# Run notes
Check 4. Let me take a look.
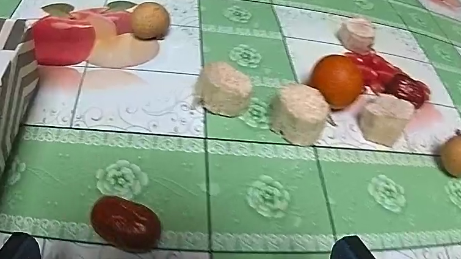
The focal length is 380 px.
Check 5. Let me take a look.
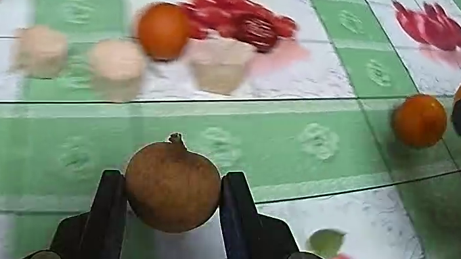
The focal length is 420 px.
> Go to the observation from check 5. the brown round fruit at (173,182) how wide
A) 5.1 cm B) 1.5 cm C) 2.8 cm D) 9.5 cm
C
